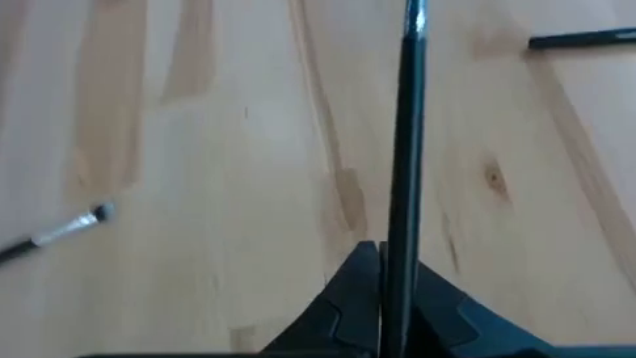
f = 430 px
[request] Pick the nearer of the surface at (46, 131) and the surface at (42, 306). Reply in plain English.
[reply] It looks like the surface at (42, 306) is nearer.
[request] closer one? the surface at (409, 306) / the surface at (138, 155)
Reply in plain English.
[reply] The surface at (409, 306) is closest.
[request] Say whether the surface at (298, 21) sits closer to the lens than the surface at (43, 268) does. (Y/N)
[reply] N
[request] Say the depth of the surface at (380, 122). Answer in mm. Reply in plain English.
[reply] Approximately 215 mm.
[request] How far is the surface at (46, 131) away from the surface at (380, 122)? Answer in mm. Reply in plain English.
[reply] Roughly 188 mm in a straight line.
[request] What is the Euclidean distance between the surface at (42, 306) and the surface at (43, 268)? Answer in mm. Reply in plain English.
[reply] That's roughly 19 mm.
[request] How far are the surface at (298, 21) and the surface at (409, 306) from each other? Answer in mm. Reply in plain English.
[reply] Roughly 217 mm in a straight line.
